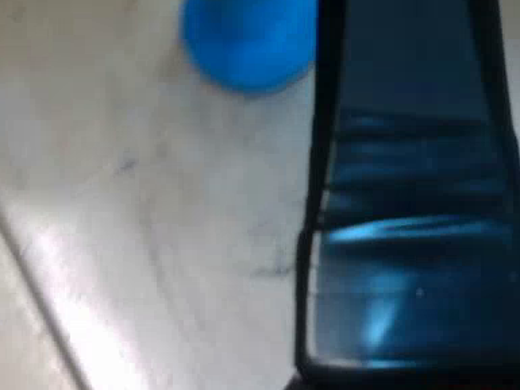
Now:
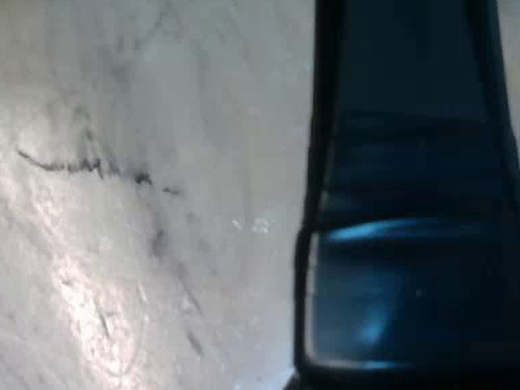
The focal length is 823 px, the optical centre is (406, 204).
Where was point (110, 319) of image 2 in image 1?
hidden
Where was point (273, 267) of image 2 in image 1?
hidden
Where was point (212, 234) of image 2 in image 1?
hidden
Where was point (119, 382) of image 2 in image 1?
out of view
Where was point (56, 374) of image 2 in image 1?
out of view
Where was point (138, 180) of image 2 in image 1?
hidden
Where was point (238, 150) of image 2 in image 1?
hidden
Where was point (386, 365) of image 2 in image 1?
moved
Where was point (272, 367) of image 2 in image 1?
out of view
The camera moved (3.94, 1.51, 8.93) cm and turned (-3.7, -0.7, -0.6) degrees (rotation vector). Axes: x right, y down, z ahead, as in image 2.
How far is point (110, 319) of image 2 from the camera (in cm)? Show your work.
Same point in image 1: hidden, so can't triangulate
Depth ≈ 18.4 cm
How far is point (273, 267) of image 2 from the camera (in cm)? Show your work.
Same point in image 1: hidden, so can't triangulate
Depth ≈ 18.6 cm
